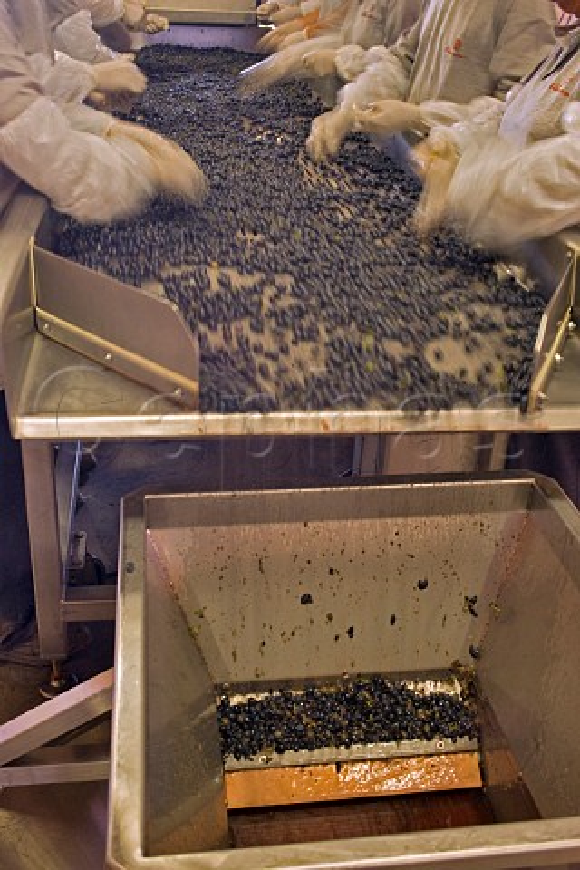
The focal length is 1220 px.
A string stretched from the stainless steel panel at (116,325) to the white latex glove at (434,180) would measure 0.81 meters.
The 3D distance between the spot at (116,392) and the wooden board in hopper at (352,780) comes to 0.65 meters.
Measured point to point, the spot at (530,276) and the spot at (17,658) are 1.08 meters apart.
